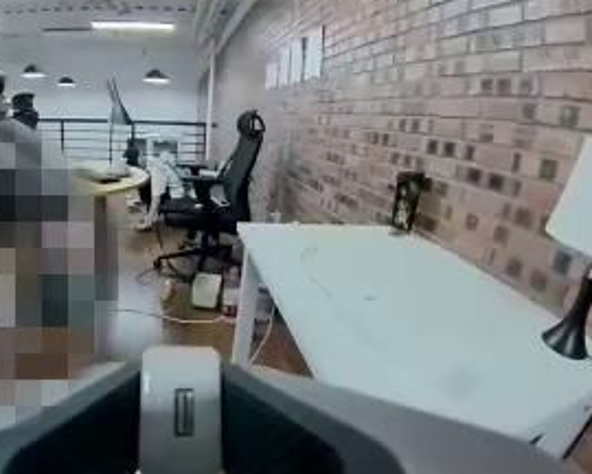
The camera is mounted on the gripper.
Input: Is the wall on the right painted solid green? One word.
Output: No
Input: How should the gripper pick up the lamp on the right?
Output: Grip the dark base, avoid the shade
Input: Guess how far the spot located at (180, 411) is from the lens.
Output: 0.10m.
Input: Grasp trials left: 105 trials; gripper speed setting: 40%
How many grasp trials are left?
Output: 105 trials
Input: Camera-to-point (301, 12) range?
Output: 1.90m.
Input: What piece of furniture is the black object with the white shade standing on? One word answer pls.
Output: Table
